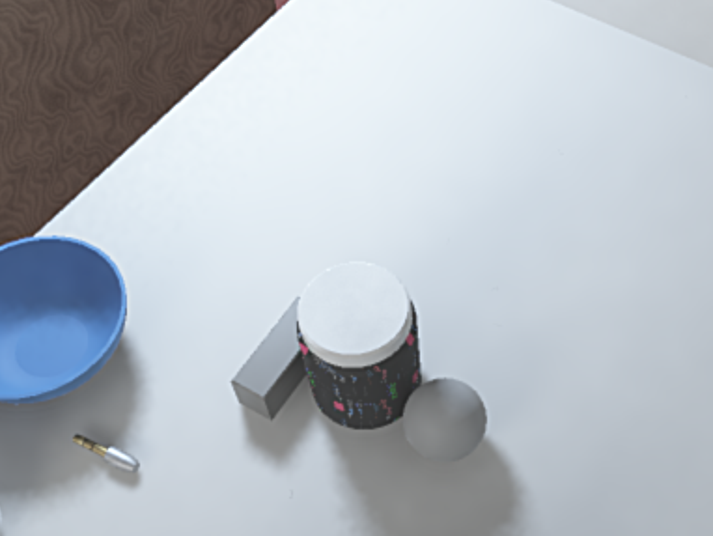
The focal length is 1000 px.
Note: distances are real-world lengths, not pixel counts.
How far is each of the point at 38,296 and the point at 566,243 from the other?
409mm

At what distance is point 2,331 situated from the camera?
2.519 feet

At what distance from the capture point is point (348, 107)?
880 millimetres

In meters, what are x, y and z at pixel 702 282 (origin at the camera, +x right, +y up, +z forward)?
(0.264, -0.011, 0.744)

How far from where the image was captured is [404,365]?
64.6 cm

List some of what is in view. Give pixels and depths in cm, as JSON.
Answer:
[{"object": "block", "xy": [273, 368], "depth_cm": 69.6}, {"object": "ball", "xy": [445, 419], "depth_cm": 64.0}, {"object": "bowl", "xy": [30, 320], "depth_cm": 77.5}, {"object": "jar", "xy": [359, 344], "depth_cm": 62.1}]

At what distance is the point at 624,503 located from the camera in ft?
2.134

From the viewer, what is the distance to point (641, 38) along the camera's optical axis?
89.9 cm

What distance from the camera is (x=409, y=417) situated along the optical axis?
65.4 cm

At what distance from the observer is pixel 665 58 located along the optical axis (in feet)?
2.892

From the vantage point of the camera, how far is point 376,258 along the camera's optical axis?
0.784 meters

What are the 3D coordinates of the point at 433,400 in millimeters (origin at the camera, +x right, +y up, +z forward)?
(51, -86, 646)
